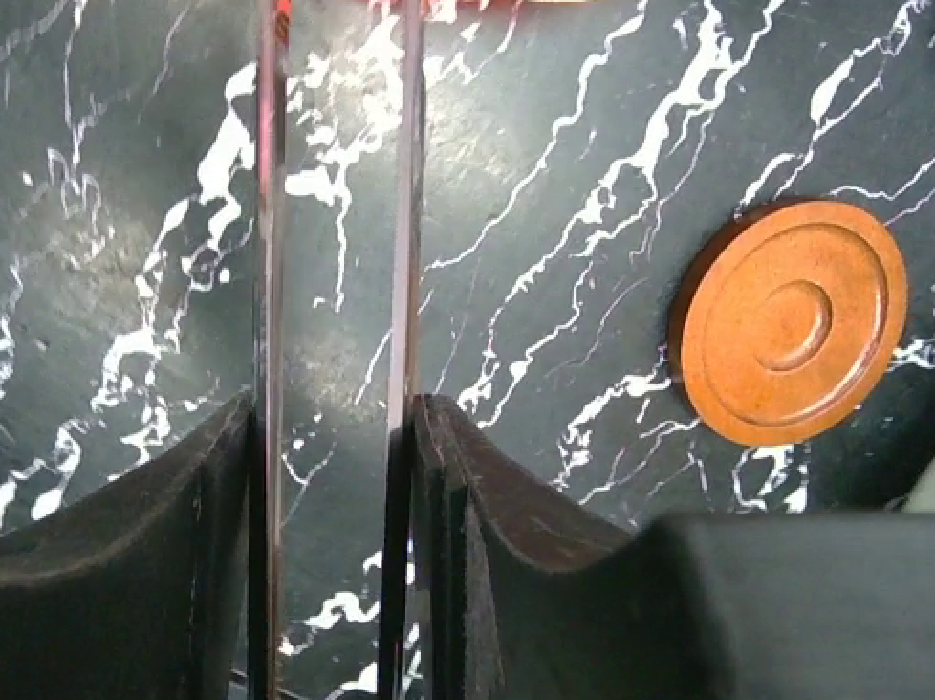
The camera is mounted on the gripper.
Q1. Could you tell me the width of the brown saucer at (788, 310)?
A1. 108 millimetres.

